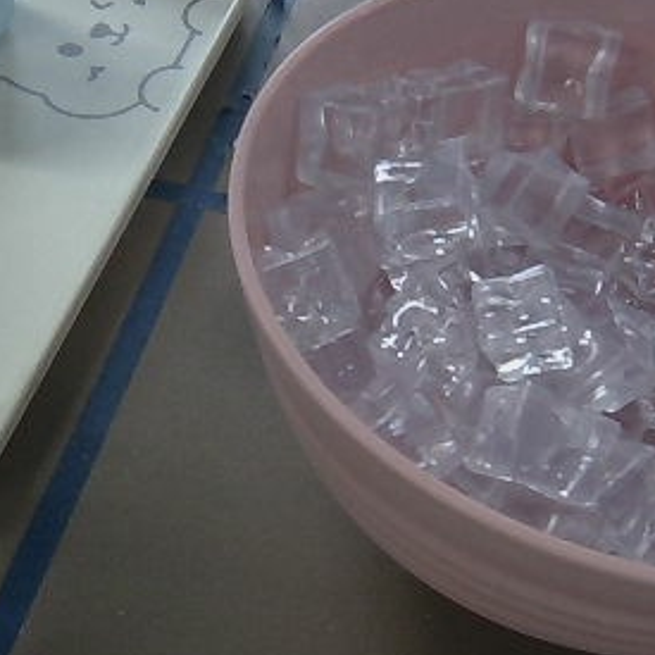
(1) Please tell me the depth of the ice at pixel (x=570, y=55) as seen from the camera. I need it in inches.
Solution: approximately 12.4 inches
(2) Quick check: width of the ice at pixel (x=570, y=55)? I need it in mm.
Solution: approximately 25 millimeters
